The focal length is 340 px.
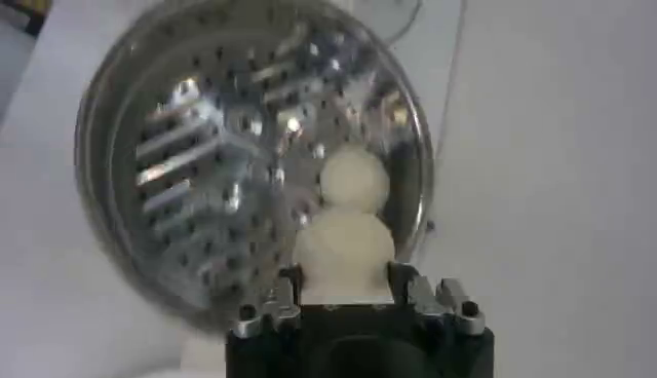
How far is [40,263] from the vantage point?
1.245 feet

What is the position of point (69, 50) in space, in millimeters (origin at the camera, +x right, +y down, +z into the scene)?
(-327, -178, 413)

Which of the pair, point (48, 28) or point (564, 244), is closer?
point (48, 28)

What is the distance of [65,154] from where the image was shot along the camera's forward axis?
1.312 feet

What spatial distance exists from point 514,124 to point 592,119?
0.669 feet

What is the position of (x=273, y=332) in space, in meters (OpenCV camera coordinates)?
(-0.021, 0.052, 0.125)

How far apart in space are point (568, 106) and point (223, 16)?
739mm

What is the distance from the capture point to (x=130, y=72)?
0.289m

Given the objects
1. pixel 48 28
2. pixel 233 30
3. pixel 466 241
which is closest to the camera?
pixel 233 30

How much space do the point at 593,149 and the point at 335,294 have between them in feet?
2.638

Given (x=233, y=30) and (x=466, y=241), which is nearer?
(x=233, y=30)

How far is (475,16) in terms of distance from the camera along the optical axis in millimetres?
662

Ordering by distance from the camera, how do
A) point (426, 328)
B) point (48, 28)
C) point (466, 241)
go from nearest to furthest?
point (426, 328) → point (48, 28) → point (466, 241)

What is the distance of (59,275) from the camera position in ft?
1.261

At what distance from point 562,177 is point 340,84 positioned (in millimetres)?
583

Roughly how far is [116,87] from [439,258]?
0.507 m

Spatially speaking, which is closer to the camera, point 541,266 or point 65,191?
point 65,191

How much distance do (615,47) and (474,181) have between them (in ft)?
1.667

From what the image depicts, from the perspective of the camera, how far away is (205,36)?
0.315 meters

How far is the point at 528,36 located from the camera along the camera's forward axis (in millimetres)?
725

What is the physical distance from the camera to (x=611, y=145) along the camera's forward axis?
736 mm

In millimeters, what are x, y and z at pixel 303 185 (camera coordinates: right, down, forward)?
(-29, -9, 358)

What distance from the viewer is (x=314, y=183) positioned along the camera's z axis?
1.187ft
